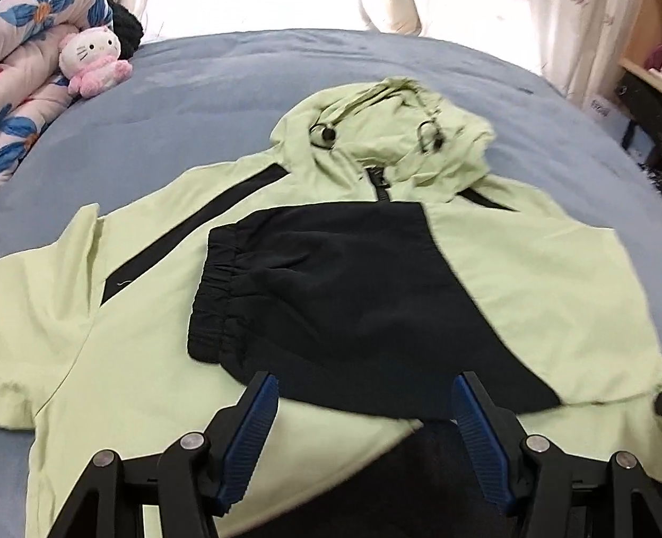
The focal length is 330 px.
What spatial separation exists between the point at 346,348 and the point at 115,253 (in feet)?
0.710

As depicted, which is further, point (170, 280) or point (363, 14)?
point (363, 14)

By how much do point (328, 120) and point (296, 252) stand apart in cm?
20.4

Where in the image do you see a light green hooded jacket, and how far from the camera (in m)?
(532, 274), 0.249 m

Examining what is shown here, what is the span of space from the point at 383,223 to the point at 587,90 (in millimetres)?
1334

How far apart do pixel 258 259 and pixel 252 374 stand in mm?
83

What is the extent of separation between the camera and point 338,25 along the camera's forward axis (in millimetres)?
893

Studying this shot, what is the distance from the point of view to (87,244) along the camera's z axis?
23.6 cm

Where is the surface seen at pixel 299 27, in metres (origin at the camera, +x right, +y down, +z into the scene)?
(-0.122, -0.789, 0.848)

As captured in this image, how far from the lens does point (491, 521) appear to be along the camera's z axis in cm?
12.2

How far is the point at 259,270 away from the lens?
21.9 cm

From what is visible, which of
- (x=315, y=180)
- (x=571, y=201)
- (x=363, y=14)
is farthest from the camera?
(x=363, y=14)

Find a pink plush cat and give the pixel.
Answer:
[92, 63]

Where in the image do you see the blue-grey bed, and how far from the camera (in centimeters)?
(204, 95), 46.3 centimeters

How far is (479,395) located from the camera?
0.087 meters

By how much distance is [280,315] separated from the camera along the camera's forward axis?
0.662 ft

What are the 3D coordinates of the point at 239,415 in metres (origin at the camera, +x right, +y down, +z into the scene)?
(-0.028, 0.043, 0.088)

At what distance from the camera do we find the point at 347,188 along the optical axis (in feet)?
0.991

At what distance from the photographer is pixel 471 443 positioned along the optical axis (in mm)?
78

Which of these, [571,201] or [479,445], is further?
[571,201]
